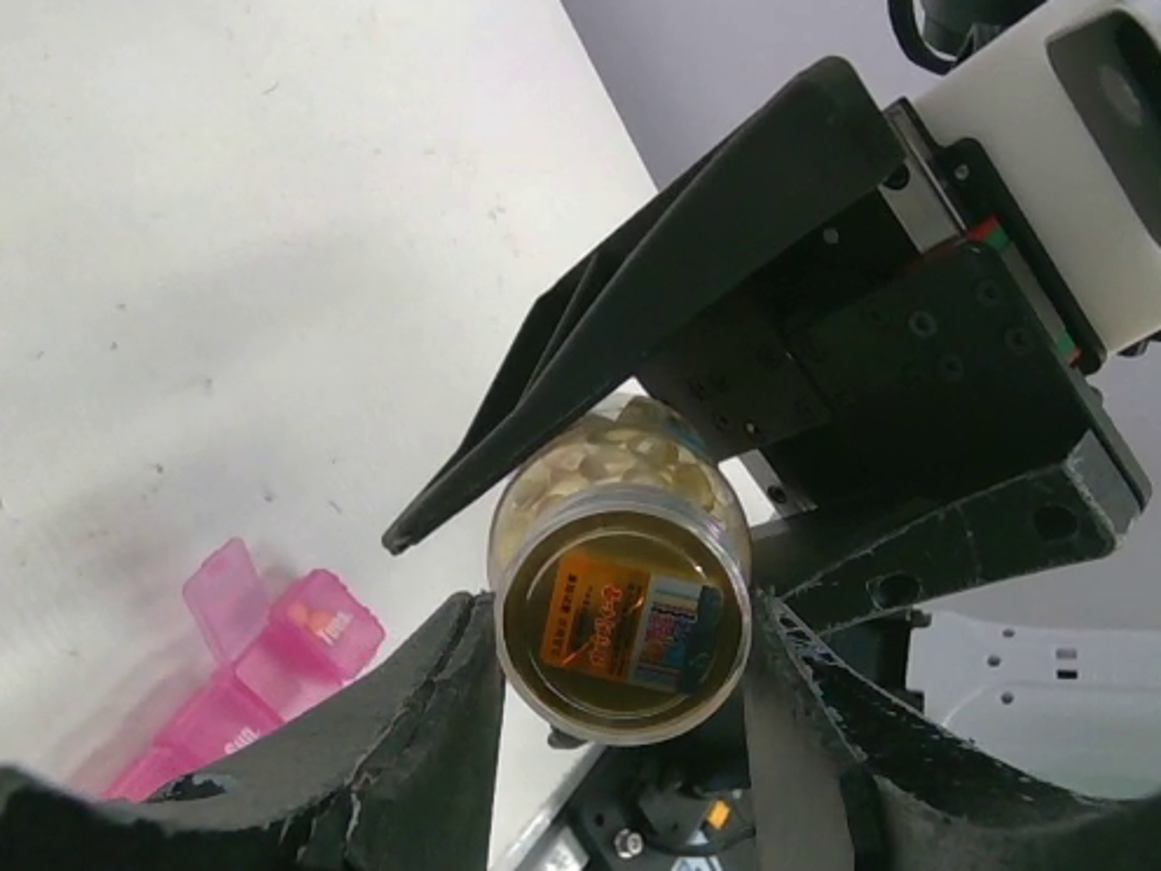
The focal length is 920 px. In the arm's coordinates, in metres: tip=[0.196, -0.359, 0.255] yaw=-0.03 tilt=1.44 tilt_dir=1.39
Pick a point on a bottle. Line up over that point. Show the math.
Bottle: pixel (616, 532)
Where the gripper would land: (626, 612)
Offset right in the image ~ -0.014 m
Offset up in the image ~ 0.006 m
Image right, in the arm's axes = (cos(yaw), sin(yaw)) = (cos(-0.03), sin(-0.03)) = (1.000, -0.030)
Image up, in the arm's axes = (-sin(yaw), cos(yaw)) = (0.030, 1.000)
Move = offset right * image right + offset up * image up = -0.014 * (1.000, -0.030) + 0.006 * (0.030, 1.000) = (-0.014, 0.006) m
Goal = tip + move = (0.196, -0.359) + (-0.014, 0.006) = (0.182, -0.353) m
Length of the move = sqrt((-0.014)**2 + 0.006**2) = 0.015 m
Lined up already (within 0.02 m)? 0.015 < 0.02, so yes
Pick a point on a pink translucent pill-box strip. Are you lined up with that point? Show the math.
Pink translucent pill-box strip: pixel (289, 649)
Where the gripper would land: (626, 612)
Offset right in the image ~ 0.050 m (measured parallel to the ground, though from here the point appears left of the landing spot)
Offset up in the image ~ 0.053 m (measured parallel to the ground, though from here the point appears below the landing spot)
Image right, in the arm's axes = (cos(yaw), sin(yaw)) = (cos(-0.03), sin(-0.03)) = (1.000, -0.030)
Image up, in the arm's axes = (-sin(yaw), cos(yaw)) = (0.030, 1.000)
Move = offset right * image right + offset up * image up = 0.050 * (1.000, -0.030) + 0.053 * (0.030, 1.000) = (0.052, 0.051) m
Goal = tip + move = (0.196, -0.359) + (0.052, 0.051) = (0.248, -0.308) m
Length of the move = sqrt(0.052**2 + 0.051**2) = 0.073 m
Lined up (within 0.02 m)? 0.073 >= 0.02, so no
